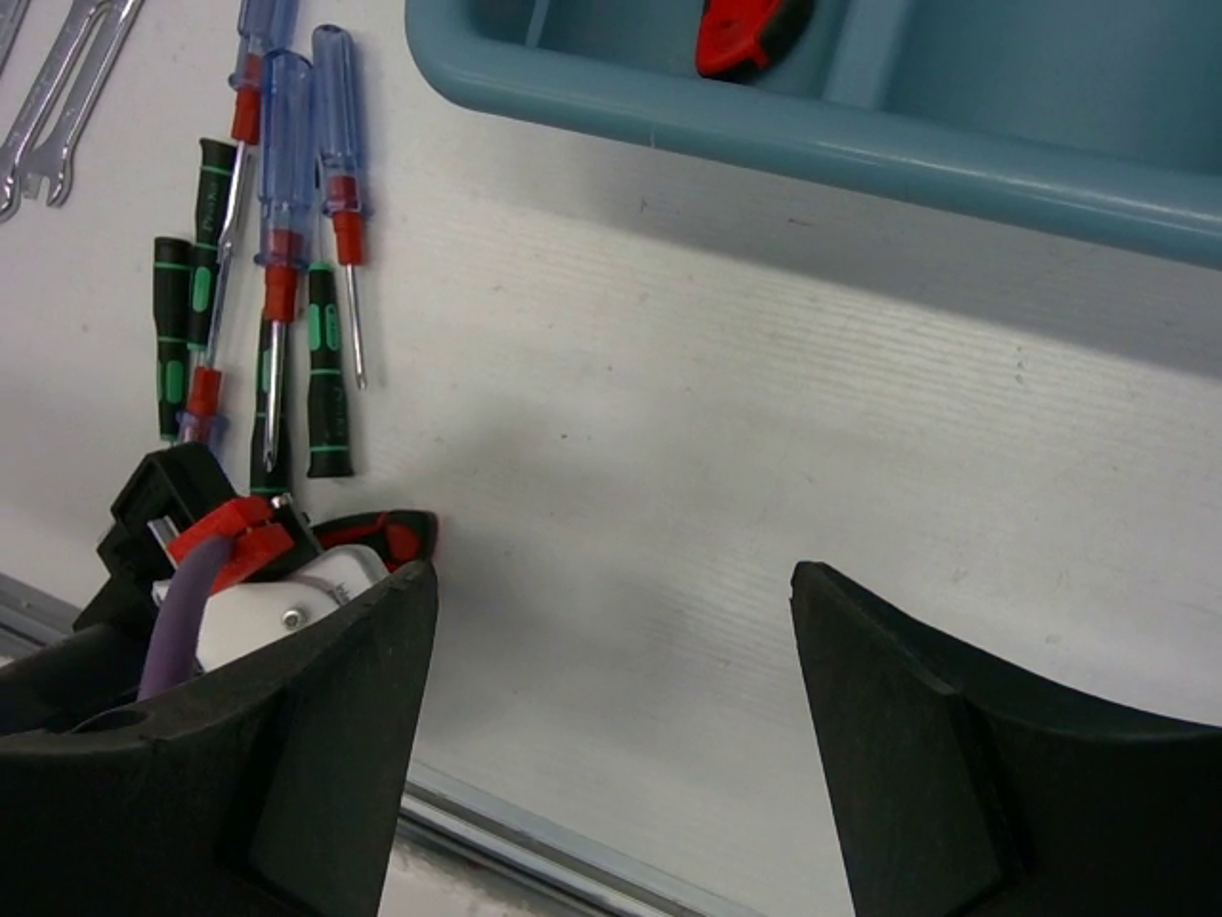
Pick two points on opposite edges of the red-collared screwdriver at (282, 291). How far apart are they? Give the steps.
True size ≈ 18.4 cm
Edges: (276, 465), (292, 55)
Size in pixels = √((292 - 276)² + (465 - 55)²) = 410 px
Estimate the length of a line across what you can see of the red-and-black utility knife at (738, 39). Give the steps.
True size ≈ 3.5 cm
Edges: (699, 39), (797, 39)
Size in pixels = 797 - 699 = 98 px
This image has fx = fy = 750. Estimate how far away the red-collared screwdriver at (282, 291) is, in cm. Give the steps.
Depth = focal length × true size / size in pixels = 750 × 18.4 / 410 = 33.7 cm
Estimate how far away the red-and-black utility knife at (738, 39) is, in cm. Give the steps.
Depth = focal length × true size / size in pixels = 750 × 3.5 / 98 = 26.8 cm
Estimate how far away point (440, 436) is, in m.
0.33
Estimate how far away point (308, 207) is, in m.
0.34
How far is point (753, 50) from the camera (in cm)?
26.2
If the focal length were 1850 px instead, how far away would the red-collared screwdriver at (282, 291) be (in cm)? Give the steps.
Depth = focal length × true size / size in pixels = 1850 × 18.4 / 410 = 83.0 cm
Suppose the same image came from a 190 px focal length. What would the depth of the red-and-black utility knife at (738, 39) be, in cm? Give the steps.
Depth = focal length × true size / size in pixels = 190 × 3.5 / 98 = 6.8 cm
